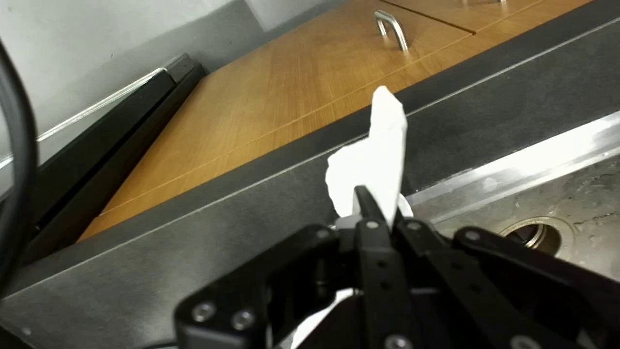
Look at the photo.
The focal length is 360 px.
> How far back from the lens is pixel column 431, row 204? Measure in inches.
About 9.4 inches.
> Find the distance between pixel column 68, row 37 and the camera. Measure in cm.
About 95.9 centimetres.
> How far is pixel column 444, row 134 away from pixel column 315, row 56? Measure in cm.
About 37.8 centimetres.
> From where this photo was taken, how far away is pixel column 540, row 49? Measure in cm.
About 20.4 centimetres.
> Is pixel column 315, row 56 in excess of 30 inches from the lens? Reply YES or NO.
NO.
